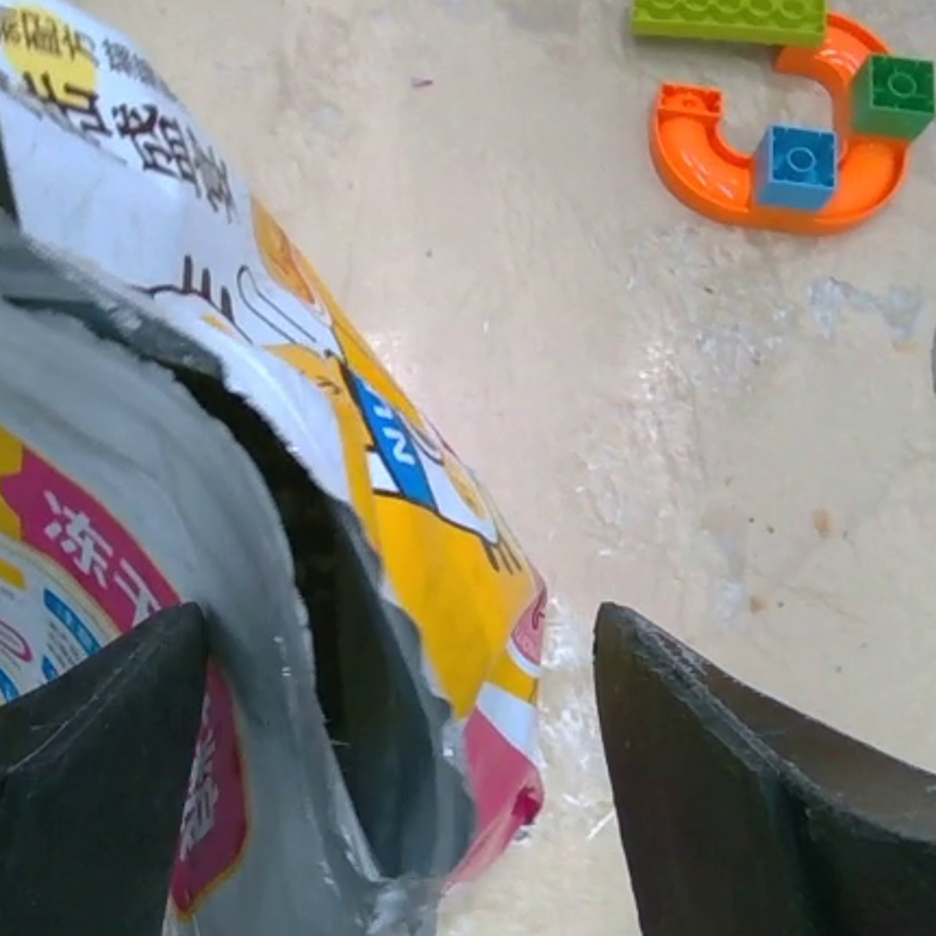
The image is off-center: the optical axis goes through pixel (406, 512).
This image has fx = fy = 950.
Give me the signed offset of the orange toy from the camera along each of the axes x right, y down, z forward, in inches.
[5.7, -6.5, 18.0]
